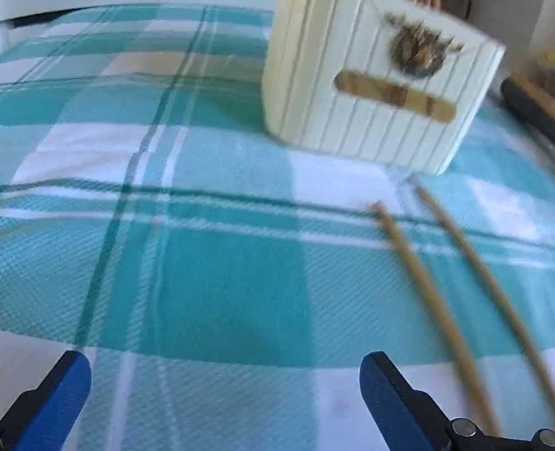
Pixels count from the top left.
Measured from the camera, the farther of point <356, 288> and point <260, 320> is point <356, 288>.
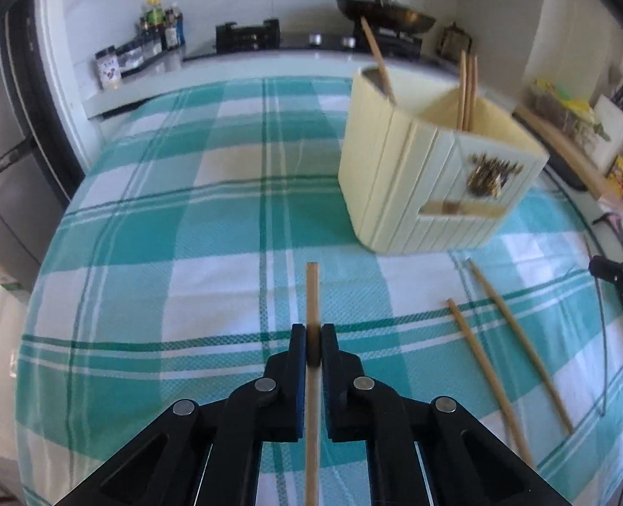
Measured from the camera, the farther of point <271, 75> and point <503, 391> is point <271, 75>.
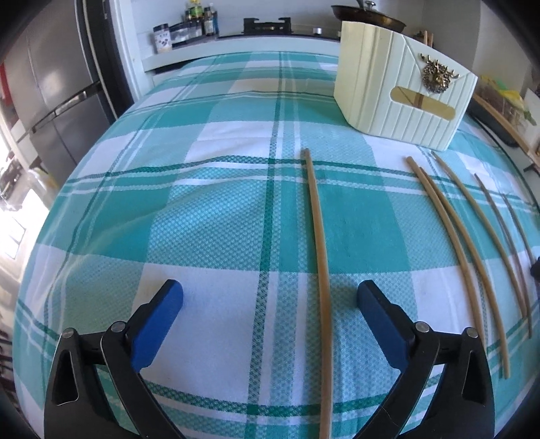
Measured from the camera, the farther of point <336, 311> and point <147, 173> is point <147, 173>.
